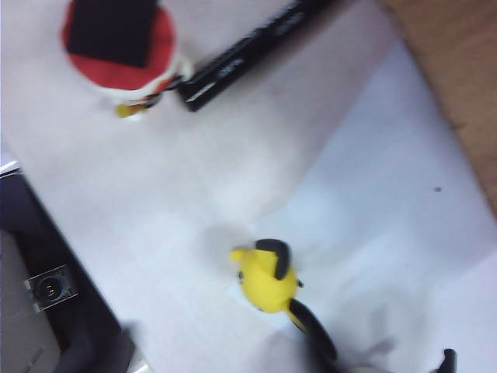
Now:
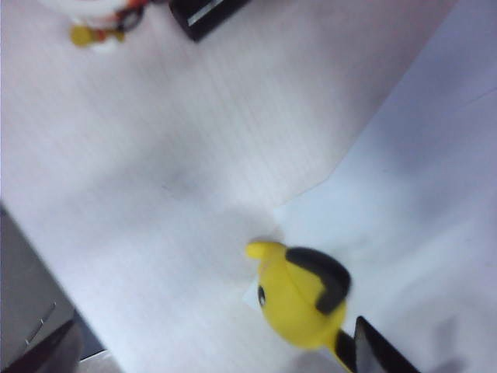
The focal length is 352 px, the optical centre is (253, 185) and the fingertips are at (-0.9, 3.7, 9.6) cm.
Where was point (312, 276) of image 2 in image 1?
[271, 254]
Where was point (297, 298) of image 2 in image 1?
[262, 273]
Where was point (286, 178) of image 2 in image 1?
[257, 203]
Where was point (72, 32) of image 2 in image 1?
[117, 108]
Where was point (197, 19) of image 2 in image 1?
[195, 98]
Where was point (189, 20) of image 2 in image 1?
[189, 99]
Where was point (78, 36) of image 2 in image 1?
[119, 110]
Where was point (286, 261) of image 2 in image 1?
[256, 249]
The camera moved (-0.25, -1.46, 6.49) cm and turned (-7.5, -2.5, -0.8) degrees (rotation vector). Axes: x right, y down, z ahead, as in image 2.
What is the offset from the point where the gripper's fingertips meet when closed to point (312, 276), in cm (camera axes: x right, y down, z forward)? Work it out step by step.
In image 1: (271, 254)
Lens distortion: small
With the camera's turn undone = (271, 254) rotated by (7.5, 2.5, 0.8) degrees = (285, 208)
Shift in y = 208 − 276 = -68 px
Pixels from centre = 208 − 185 = 23 px
Depth = (focal length × move down − pixels from centre × move ahead) / shift = (352 × (-1.46) − 23 × 6.49) / (-68) = (-513.92 − 149.27) / (-68) = -663.19 / (-68) = 9.8 cm
Right of the camera = (x − centre x) × depth / focal length = (312 − 253) × 9.8 / 352 = 1.6 cm
Down from the camera = (y − centre y) × depth / focal length = (276 − 185) × 9.8 / 352 = 2.5 cm
Offset = (right, down, depth) − fingertips = (1.6, 2.5, 9.8) − (-0.9, 3.7, 9.6) = (2.5, -1.2, 0.2) cm
Between the fingers? maybe
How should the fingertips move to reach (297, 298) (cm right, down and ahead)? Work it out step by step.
In image 1: (262, 273)
Lens distortion: small
With the camera's turn undone = (262, 273) rotated by (7.5, 2.5, 0.8) degrees = (276, 226)
Shift in y = 226 − 298 = -72 px
Pixels from centre = 226 − 185 = 41 px
Depth = (focal length × move down − pixels from centre × move ahead) / shift = (352 × (-1.46) − 41 × 6.49) / (-72) = (-513.92 − 266.09) / (-72) = -780.01 / (-72) = 10.8 cm
Right of the camera = (x − centre x) × depth / focal length = (297 − 253) × 10.8 / 352 = 1.4 cm
Down from the camera = (y − centre y) × depth / focal length = (298 − 185) × 10.8 / 352 = 3.5 cm
Offset = (right, down, depth) − fingertips = (1.4, 3.5, 10.8) − (-0.9, 3.7, 9.6) = (2.3, -0.2, 1.2) cm
Between the fingers? maybe
